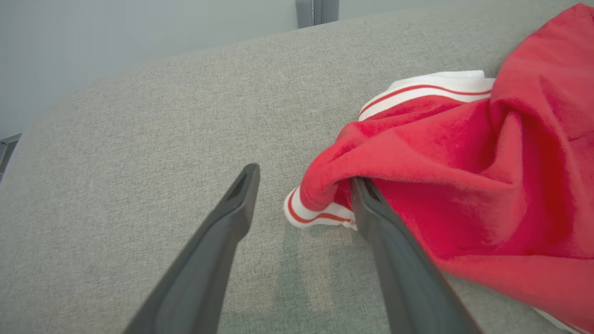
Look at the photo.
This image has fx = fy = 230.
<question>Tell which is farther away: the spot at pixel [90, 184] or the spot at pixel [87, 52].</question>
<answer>The spot at pixel [87, 52] is deeper.</answer>
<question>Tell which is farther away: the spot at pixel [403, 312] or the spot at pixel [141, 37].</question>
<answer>The spot at pixel [141, 37] is deeper.</answer>
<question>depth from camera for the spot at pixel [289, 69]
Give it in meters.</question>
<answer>Roughly 0.249m.</answer>
